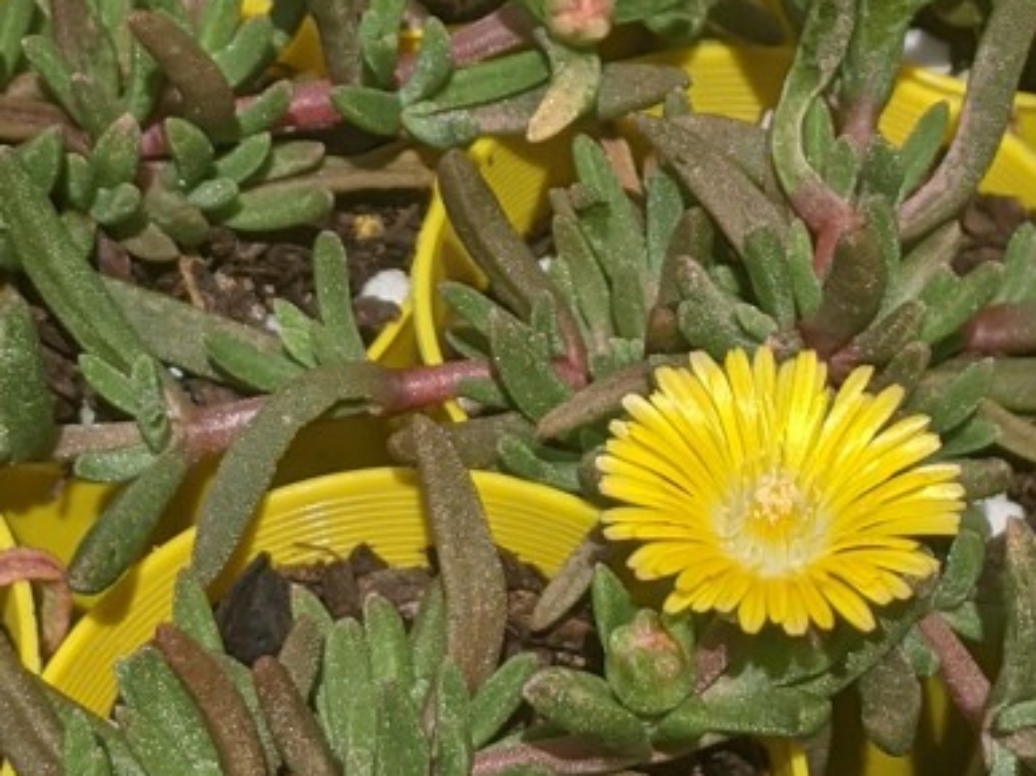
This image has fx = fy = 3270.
> Please work out how wide the yellow daisy-like bloom @ column 777, row 492 is. [centimetres] Roughly is fine. Number only.
4
> Of the yellow daisy-like bloom @ column 777, row 492 and the plant nursery pot @ column 750, row 103, which is a longer way from the camera?
plant nursery pot
> Any idea how far the plant nursery pot @ column 750, row 103 is from the yellow daisy-like bloom @ column 777, row 492 in centimetres? Roughly is fine. Number only.
10
